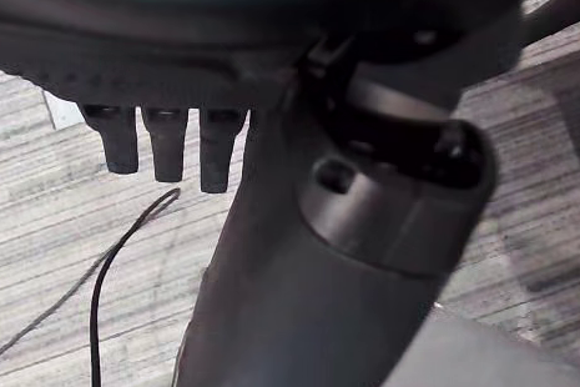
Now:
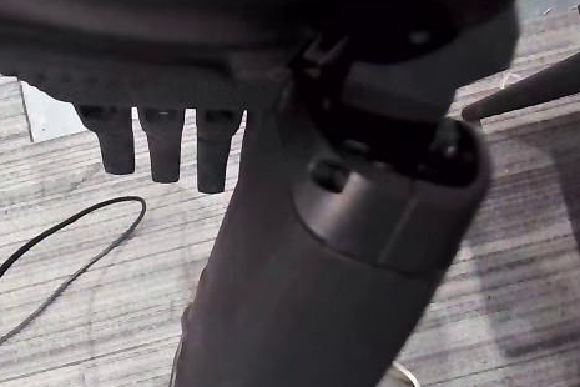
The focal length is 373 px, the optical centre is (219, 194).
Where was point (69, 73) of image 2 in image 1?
on the gripper
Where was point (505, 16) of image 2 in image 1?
on the gripper
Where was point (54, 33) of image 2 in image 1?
on the gripper
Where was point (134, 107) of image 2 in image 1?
on the gripper
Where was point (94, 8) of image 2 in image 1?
on the gripper
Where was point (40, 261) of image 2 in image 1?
on the gripper
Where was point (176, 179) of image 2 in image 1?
on the gripper
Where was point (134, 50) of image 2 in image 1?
on the gripper
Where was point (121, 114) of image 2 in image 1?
on the gripper
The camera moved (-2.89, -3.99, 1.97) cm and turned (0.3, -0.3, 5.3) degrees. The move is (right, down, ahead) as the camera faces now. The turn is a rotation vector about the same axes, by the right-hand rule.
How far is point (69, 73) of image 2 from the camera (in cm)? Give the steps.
Same point in image 1: it moves with the camera, so can't triangulate
Depth ~ 5.1 cm
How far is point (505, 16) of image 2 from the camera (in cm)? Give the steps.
Same point in image 1: it moves with the camera, so can't triangulate
Depth ~ 5.0 cm
